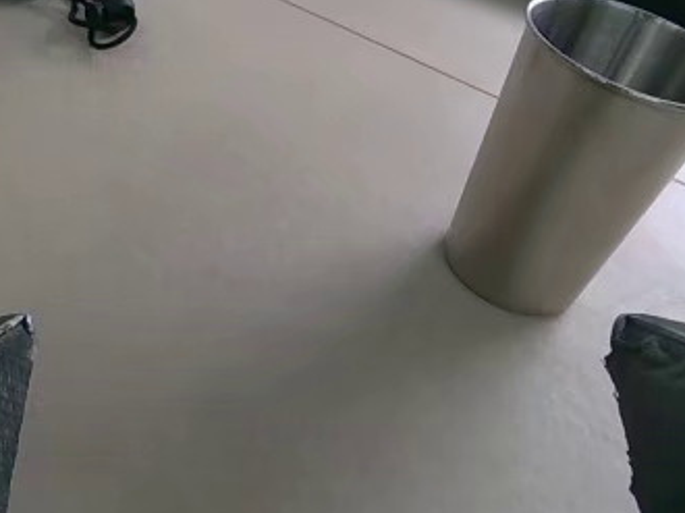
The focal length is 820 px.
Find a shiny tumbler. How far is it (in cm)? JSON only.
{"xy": [590, 148], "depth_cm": 20.2}
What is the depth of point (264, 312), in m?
0.216
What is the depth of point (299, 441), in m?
0.184
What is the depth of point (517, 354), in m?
0.222
